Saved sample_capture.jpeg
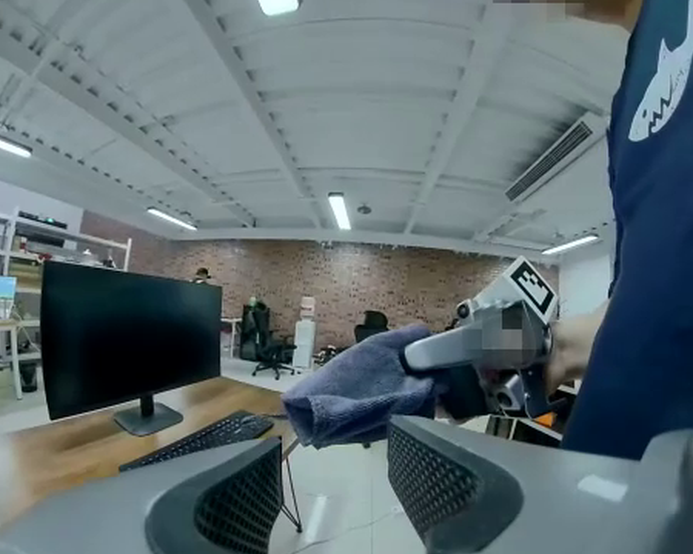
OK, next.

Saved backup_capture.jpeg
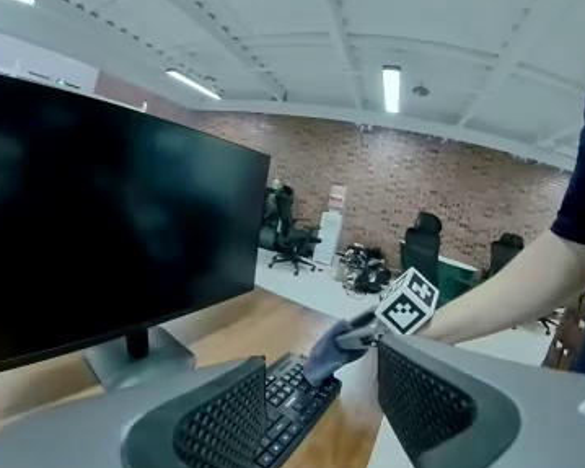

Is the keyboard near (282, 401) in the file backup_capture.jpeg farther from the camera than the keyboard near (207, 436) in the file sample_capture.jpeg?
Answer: no
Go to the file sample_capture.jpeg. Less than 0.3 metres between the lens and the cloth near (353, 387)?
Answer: yes
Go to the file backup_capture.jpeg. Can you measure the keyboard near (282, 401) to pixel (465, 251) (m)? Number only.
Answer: 4.15
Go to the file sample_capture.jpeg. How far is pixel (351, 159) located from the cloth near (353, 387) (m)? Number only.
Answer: 3.00
